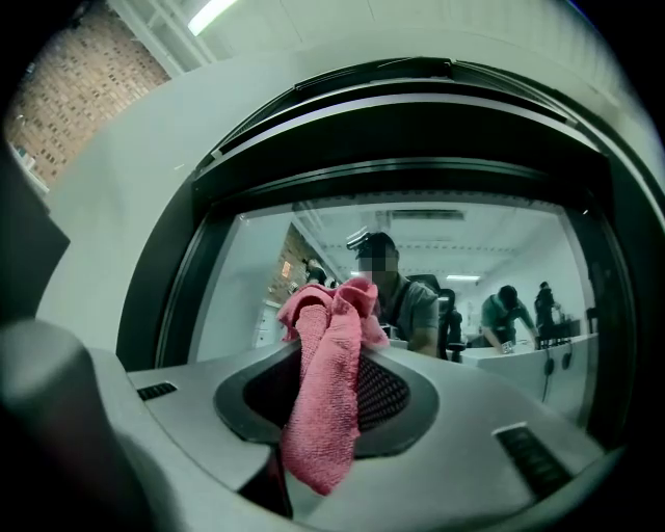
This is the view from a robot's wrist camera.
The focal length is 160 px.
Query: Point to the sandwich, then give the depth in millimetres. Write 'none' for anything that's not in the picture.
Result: none
